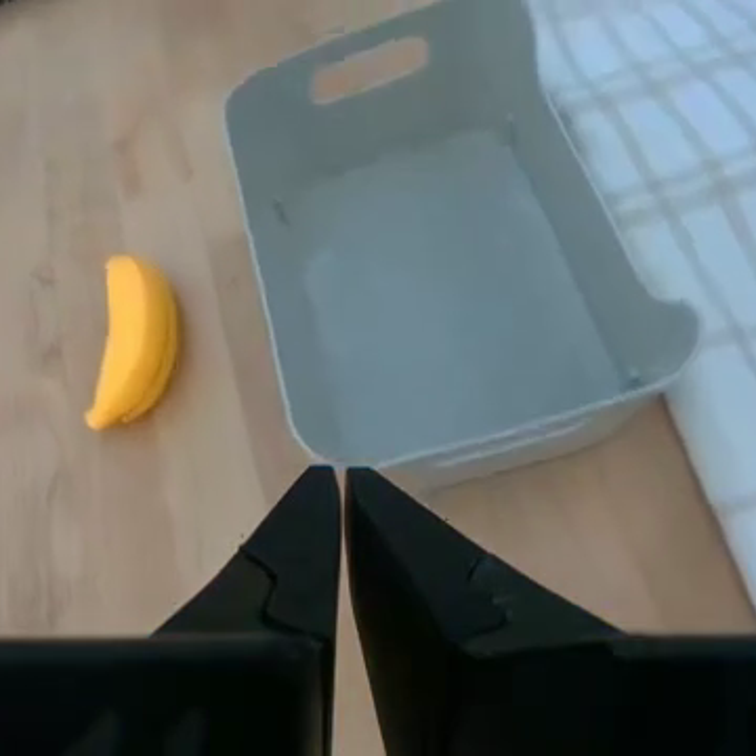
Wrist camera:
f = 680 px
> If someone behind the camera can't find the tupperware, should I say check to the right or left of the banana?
right
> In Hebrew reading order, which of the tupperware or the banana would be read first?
the tupperware
